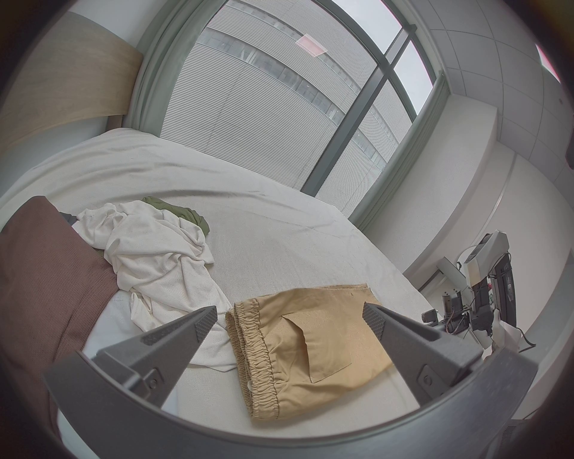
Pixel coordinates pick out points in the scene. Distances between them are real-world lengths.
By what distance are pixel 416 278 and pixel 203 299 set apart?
2.74 m

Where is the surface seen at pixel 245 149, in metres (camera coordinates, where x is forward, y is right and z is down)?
(1.086, -0.313, -0.614)

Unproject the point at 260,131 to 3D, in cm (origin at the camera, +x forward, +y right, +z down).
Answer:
(105.0, -19.4, -74.3)

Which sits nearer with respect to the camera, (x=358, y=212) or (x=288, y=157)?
(x=288, y=157)

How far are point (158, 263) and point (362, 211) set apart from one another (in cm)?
193.3

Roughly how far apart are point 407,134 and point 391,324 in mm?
2216

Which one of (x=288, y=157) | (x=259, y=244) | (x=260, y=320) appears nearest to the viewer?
(x=260, y=320)

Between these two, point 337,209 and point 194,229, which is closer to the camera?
point 194,229

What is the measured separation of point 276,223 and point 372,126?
60.47 inches

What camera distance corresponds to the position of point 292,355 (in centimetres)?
17.0

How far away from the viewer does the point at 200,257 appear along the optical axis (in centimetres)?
25.5

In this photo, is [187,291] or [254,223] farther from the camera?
[254,223]

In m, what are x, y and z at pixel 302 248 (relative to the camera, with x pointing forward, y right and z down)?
(0.517, 0.056, 0.063)

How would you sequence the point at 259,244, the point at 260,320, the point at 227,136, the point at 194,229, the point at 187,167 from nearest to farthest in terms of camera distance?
the point at 260,320 → the point at 194,229 → the point at 259,244 → the point at 187,167 → the point at 227,136

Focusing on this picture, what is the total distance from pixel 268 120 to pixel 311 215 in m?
0.80

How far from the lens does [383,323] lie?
6.7 cm

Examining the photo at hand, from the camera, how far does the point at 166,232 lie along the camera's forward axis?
216 millimetres

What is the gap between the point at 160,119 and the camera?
2.168ft

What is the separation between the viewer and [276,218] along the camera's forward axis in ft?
1.96

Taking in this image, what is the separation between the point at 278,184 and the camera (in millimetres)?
1142

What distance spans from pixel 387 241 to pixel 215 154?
210.3 cm

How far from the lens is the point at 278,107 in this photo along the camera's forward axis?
983mm

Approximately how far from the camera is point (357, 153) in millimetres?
1393
